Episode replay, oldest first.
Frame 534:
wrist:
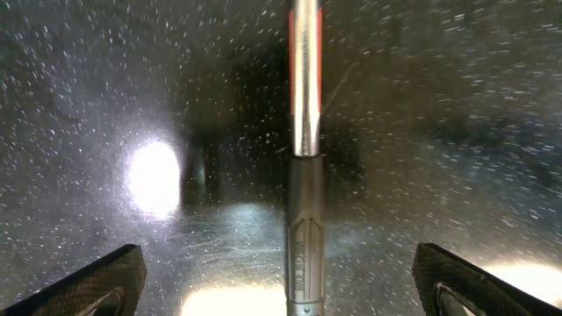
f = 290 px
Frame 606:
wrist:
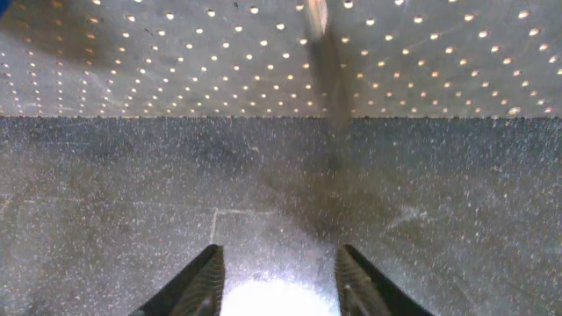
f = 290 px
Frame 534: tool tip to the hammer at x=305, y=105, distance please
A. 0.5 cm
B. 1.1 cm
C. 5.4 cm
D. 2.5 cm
C. 5.4 cm

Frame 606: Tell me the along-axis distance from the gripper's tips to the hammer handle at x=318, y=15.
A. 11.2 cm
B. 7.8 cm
A. 11.2 cm

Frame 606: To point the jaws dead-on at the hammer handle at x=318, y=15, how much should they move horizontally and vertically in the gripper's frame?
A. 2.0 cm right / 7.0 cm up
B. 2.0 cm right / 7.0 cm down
A. 2.0 cm right / 7.0 cm up

